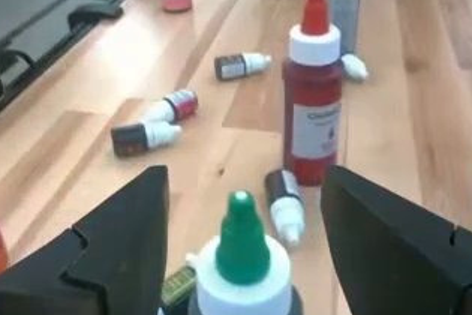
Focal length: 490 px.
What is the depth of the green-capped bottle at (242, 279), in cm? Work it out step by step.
Real span: about 2.5 cm
Endpoints: (197, 279), (289, 279)
Span in pixels = 289 - 197 = 92 px
Distance = focal length * real span / span in pixels = 490 * 2.5 / 92 = 13.3 cm
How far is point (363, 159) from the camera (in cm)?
31.6
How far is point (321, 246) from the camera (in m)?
0.259
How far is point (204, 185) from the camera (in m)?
0.306
